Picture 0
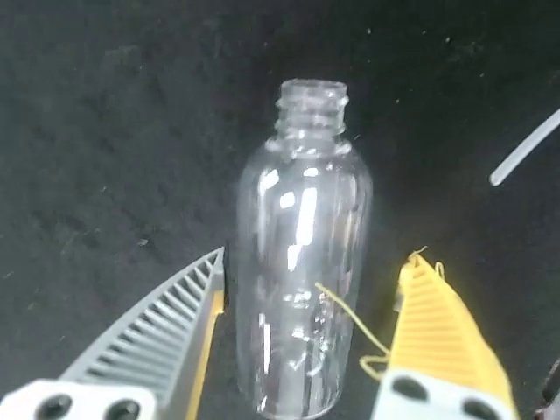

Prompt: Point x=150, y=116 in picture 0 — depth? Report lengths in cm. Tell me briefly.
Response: It's about 13.9 cm away.

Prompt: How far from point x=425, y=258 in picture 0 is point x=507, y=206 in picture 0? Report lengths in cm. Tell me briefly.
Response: Approximately 3.3 cm.

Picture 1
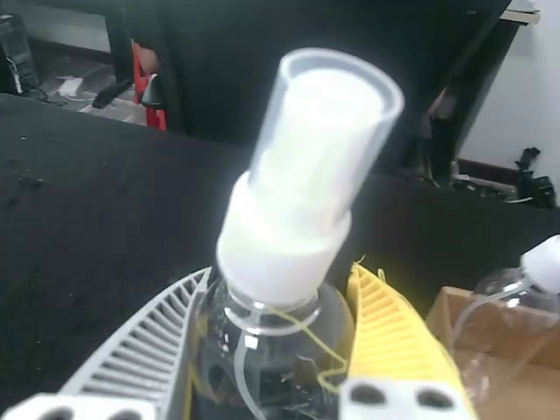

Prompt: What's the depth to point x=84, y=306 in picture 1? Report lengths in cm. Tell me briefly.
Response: It's about 27.1 cm away.

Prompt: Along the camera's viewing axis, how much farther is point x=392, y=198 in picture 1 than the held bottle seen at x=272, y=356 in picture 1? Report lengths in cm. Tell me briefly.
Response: Estimated 29.8 cm.

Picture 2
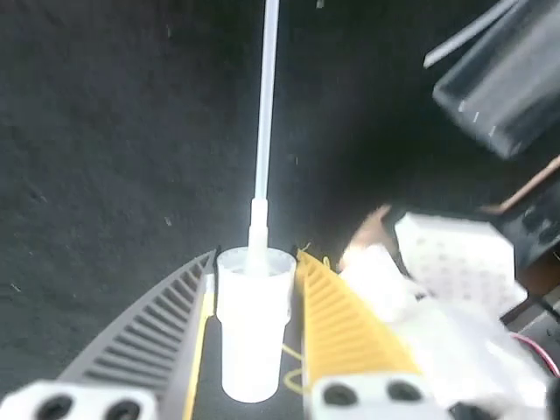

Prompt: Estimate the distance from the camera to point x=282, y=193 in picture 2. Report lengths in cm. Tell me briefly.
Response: Somewhere near 19.2 cm.

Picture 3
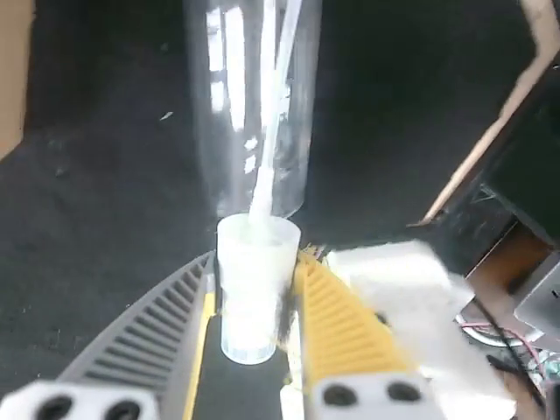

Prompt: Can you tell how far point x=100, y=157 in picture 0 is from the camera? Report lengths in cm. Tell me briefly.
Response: The depth is 14.7 cm.

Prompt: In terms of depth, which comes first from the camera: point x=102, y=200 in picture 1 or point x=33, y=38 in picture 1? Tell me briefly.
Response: Should be point x=102, y=200 in picture 1.

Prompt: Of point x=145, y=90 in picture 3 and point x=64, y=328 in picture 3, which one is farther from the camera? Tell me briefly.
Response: It would be point x=64, y=328 in picture 3.

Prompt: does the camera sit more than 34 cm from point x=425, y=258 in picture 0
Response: No.

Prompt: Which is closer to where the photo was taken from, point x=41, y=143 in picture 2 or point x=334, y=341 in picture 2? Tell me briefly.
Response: That's point x=334, y=341 in picture 2.

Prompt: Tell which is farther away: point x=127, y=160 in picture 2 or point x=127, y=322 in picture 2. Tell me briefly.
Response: Point x=127, y=160 in picture 2 sits farther back.

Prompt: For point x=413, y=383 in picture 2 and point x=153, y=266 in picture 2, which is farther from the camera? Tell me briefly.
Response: Farther: point x=153, y=266 in picture 2

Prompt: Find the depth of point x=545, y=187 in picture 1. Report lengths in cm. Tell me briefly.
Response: The depth is 148.0 cm.

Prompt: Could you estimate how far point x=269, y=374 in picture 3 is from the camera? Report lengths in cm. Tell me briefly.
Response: Close to 27.0 cm.

